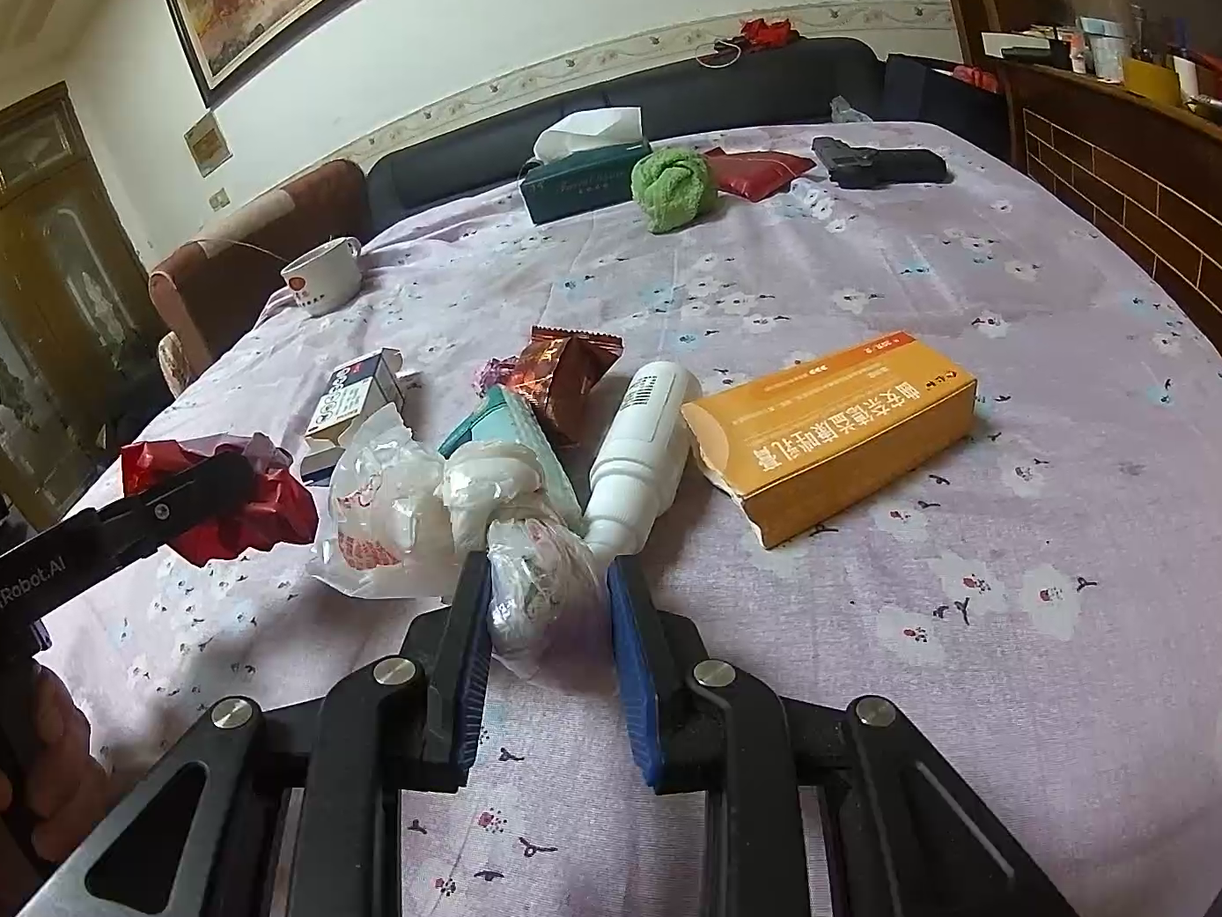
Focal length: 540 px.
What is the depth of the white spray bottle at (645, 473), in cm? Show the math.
Physical span ≈ 2.9 cm
Opposite edges: (596, 455), (677, 485)
Apparent span = √((677 - 596)² + (485 - 455)²) = 86 px
Depth = focal length · physical span / apparent span = 540 · 2.9 / 86 = 18.2 cm
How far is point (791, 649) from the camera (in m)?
0.129
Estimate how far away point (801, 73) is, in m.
1.127
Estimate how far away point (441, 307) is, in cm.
43.4
